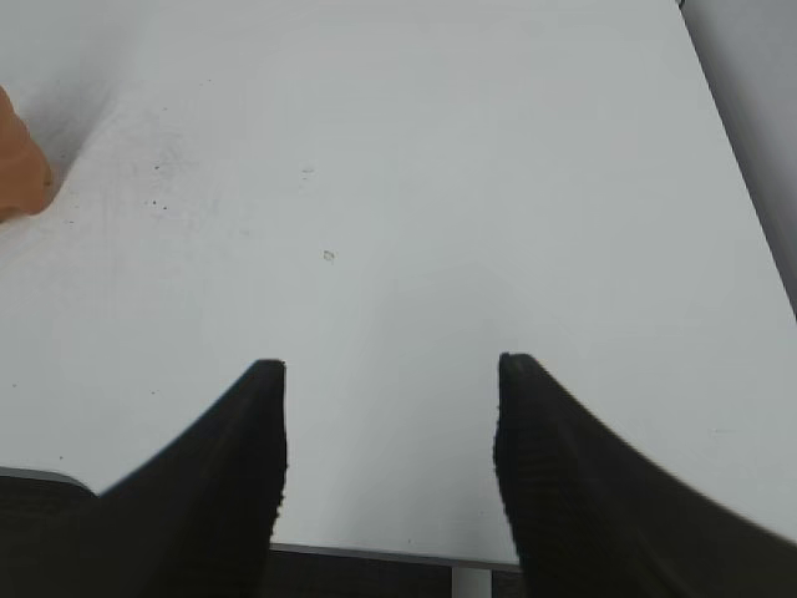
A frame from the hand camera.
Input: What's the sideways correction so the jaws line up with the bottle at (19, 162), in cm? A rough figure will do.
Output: left by 24
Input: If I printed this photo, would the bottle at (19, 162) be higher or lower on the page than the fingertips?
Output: higher
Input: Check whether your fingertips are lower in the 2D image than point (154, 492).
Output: no
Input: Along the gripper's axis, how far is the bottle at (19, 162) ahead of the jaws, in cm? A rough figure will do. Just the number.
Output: 31
